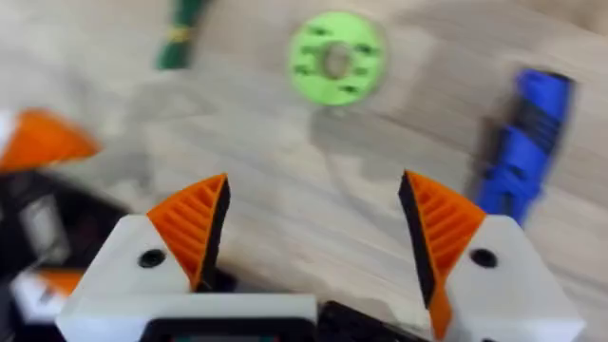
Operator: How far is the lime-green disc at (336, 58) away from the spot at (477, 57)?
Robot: around 13.2 centimetres
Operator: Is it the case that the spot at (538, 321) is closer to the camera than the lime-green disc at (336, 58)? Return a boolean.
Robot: true
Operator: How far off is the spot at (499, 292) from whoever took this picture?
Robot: around 9.8 centimetres
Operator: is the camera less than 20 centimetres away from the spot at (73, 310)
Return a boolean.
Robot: true
